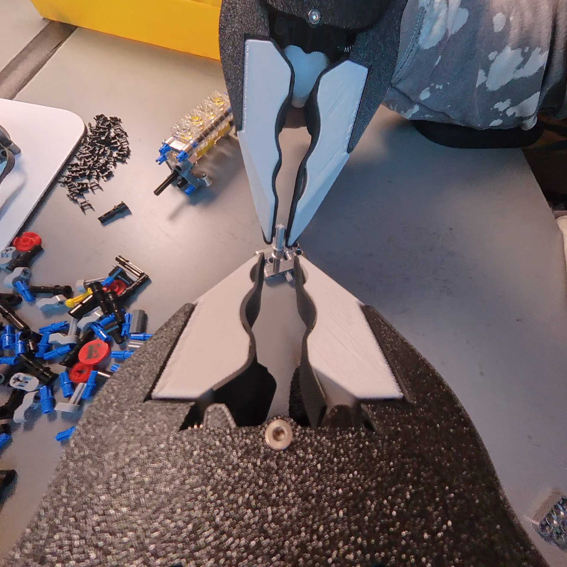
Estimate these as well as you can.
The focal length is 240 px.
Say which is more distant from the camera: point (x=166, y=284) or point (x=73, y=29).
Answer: point (x=73, y=29)
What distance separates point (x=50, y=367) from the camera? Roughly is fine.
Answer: 15 cm
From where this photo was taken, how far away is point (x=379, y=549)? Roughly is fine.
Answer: 4 cm
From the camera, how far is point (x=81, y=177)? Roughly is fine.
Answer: 21 cm
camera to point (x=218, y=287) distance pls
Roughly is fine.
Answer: 11 cm
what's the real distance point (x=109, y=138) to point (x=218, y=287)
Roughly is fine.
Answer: 23 cm
